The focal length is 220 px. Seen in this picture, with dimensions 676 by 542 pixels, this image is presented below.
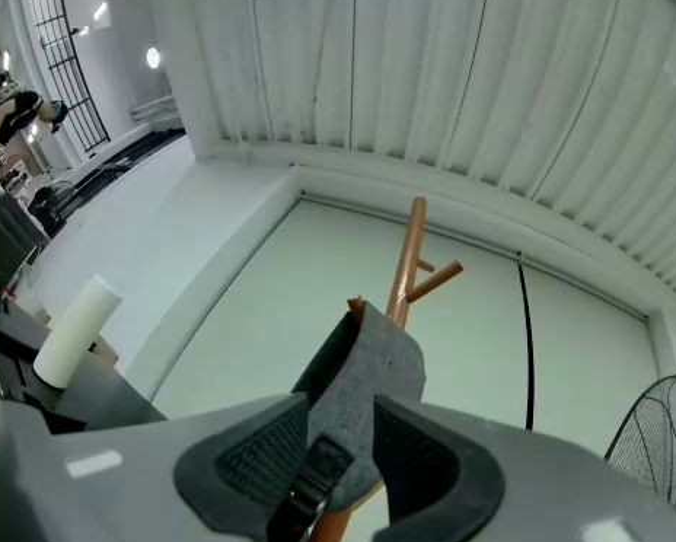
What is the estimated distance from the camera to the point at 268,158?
5.706ft

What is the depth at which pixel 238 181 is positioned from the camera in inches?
62.22

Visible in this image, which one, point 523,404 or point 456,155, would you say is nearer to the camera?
point 523,404

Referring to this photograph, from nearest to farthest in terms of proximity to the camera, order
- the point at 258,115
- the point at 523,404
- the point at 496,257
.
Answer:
the point at 523,404, the point at 496,257, the point at 258,115

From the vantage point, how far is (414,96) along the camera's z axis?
1209 mm

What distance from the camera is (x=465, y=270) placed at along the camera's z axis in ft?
4.192

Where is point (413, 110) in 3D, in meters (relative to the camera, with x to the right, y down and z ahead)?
(0.502, -1.097, 1.275)

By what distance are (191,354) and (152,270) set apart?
1.780ft

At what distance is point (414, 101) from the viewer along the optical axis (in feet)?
4.034

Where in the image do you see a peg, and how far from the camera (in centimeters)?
[354, 308], 24.9 centimeters

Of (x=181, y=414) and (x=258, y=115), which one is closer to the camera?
(x=181, y=414)

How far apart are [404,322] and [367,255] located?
3.487ft

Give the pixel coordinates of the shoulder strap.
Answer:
[370, 357]

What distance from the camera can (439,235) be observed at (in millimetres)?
1478

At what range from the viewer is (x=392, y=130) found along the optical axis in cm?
143.3

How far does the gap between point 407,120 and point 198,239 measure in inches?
61.73

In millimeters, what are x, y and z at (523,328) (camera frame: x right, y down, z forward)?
(1067, 313, 1007)

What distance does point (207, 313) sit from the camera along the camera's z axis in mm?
1099

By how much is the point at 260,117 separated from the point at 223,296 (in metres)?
1.586
